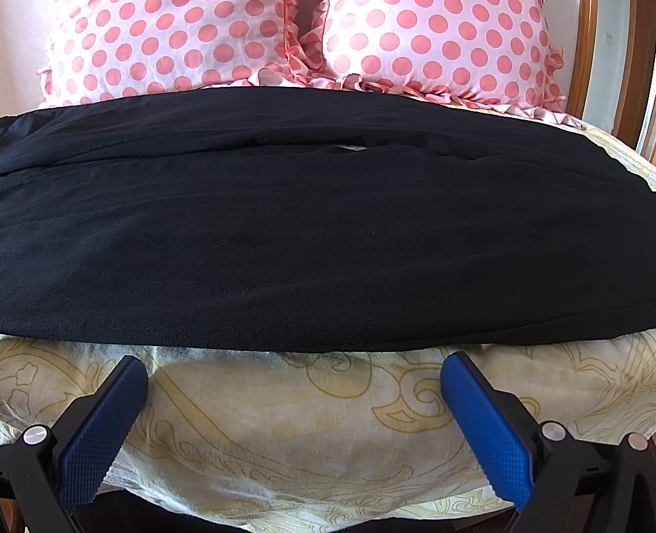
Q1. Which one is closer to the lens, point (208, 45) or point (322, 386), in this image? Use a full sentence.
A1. Of point (208, 45) and point (322, 386), the lower depth value goes to point (322, 386).

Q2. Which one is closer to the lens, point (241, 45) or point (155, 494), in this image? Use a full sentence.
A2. Of point (241, 45) and point (155, 494), the lower depth value goes to point (155, 494).

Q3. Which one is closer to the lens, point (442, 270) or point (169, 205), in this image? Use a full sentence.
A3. Of point (442, 270) and point (169, 205), the lower depth value goes to point (442, 270).

